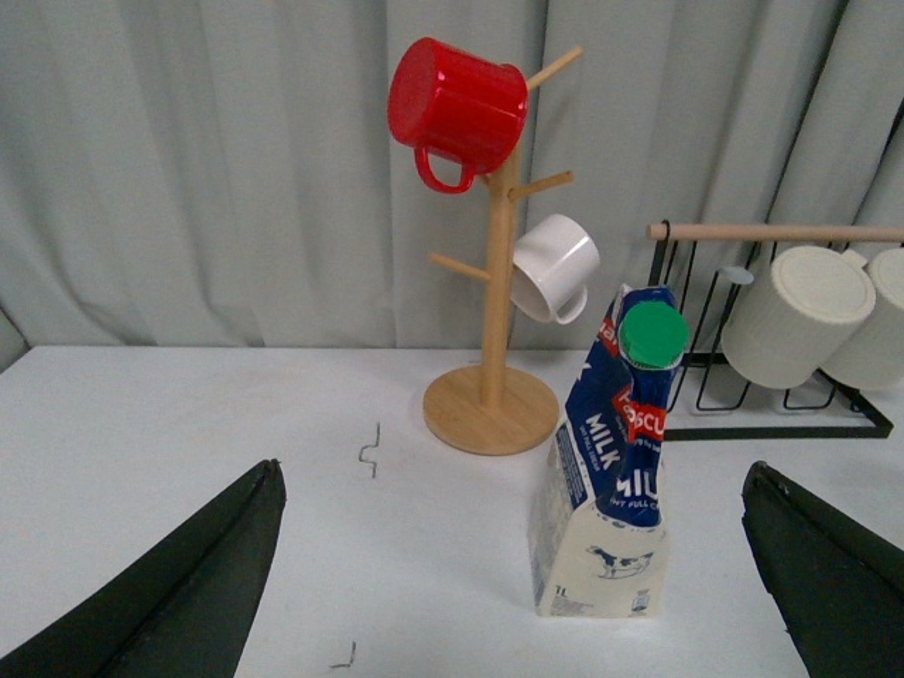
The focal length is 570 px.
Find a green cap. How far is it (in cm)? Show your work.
Position in the image: (654, 331)
Edge pixels: (619, 334), (688, 334)
Apparent size = 688 - 619 = 69 px
Real size ≈ 3.1 cm
Distance from the camera = focal length * real size / apparent size = 570 * 3.1 / 69 = 25.6 cm
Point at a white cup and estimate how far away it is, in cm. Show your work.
Position in the image: (557, 254)
Edge pixels: (536, 320), (569, 218)
Apparent size = sqrt((569 - 536)^2 + (320 - 218)^2) = 107 px
Real size ≈ 9.1 cm
Distance from the camera = focal length * real size / apparent size = 570 * 9.1 / 107 = 48.5 cm
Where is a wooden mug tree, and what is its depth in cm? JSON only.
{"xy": [488, 408], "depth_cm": 51.5}
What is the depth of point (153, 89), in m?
0.451
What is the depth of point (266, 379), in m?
0.576
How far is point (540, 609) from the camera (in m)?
0.350
